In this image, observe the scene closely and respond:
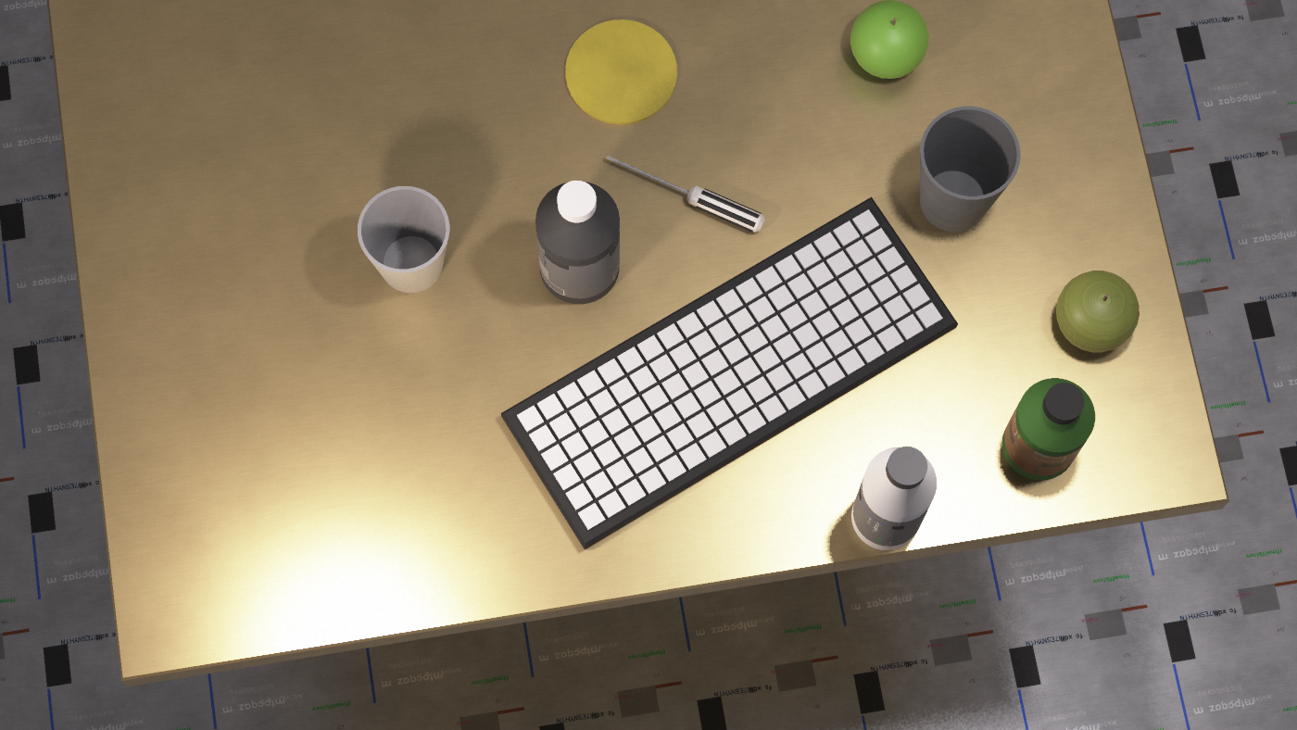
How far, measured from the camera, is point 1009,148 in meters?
2.068

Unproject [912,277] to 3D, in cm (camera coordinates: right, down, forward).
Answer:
(21.7, -7.2, 211.4)

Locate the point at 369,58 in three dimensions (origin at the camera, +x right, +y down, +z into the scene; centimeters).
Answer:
(-23.7, -26.0, 218.4)

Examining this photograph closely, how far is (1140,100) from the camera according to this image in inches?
115.48

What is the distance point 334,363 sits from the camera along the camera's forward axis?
2.105 meters

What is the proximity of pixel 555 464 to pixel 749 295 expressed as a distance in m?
0.213

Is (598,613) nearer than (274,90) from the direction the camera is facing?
No

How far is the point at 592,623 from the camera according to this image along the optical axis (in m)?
2.749

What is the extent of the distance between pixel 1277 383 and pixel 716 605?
0.668 metres

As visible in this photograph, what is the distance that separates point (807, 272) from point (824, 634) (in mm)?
732

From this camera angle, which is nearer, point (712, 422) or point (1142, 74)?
point (712, 422)

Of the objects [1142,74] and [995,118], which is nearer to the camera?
[995,118]

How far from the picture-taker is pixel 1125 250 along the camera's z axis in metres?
2.141

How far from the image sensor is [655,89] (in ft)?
7.135

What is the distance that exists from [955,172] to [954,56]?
0.108 m

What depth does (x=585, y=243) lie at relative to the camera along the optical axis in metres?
2.007

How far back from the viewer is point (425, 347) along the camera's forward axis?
2110 millimetres

